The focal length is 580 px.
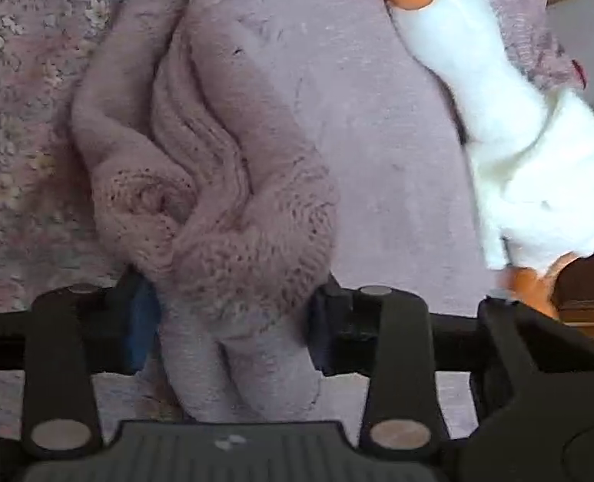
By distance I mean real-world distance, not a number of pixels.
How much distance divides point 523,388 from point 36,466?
0.062 m

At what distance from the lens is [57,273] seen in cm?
16.8

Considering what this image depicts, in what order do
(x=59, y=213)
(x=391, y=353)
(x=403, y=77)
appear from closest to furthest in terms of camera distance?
1. (x=391, y=353)
2. (x=59, y=213)
3. (x=403, y=77)

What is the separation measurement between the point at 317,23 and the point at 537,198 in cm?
65.3

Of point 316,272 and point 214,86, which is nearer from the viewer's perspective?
point 316,272

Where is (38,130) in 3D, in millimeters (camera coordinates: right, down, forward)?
(-83, -34, 172)

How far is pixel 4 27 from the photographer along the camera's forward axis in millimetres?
160

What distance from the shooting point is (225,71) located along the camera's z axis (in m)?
0.157

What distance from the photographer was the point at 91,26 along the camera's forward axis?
199mm

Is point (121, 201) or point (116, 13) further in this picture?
point (116, 13)

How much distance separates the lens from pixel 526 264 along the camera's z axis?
119.9 centimetres

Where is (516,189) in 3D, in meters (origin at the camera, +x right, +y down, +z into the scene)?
(0.366, -0.073, 0.915)

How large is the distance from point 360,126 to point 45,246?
1.086 feet

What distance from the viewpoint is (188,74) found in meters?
0.165

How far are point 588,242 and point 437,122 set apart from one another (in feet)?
1.885

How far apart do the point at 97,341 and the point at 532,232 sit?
1.042 m

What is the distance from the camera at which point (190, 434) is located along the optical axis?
0.066m

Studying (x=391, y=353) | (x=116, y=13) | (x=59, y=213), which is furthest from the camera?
(x=116, y=13)

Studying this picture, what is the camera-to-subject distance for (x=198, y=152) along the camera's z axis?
154 millimetres

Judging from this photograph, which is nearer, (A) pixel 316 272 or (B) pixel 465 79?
(A) pixel 316 272

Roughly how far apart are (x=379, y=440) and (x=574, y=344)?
0.135 ft

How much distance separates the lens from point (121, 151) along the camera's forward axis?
0.154 meters

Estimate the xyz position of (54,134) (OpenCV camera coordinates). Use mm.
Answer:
(-80, -34, 177)
